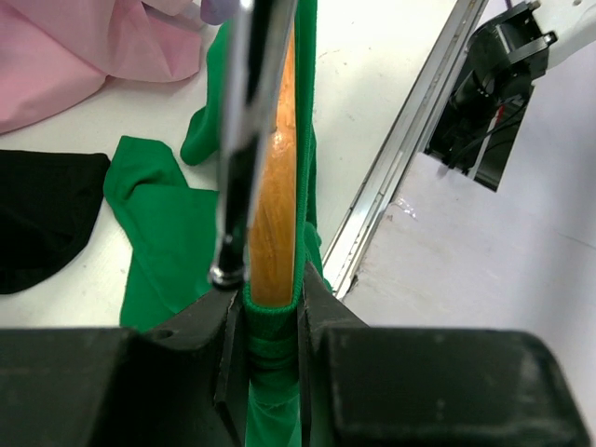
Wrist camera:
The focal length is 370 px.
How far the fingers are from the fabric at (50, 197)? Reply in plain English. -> The gap from the gripper tips to the fabric at (50, 197) is around 41.9 cm.
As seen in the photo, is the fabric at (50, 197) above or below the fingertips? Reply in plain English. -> The fabric at (50, 197) appears above the fingertips in the photo.
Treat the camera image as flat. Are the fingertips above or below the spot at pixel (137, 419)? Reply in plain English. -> In the camera image, the fingertips are above the spot at pixel (137, 419).
